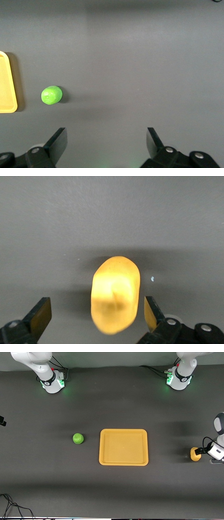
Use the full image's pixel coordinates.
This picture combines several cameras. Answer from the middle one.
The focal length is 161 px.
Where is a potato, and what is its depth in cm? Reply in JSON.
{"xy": [115, 294], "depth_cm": 16.6}
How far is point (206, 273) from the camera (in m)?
0.224
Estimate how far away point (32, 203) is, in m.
0.213
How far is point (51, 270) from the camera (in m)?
0.224
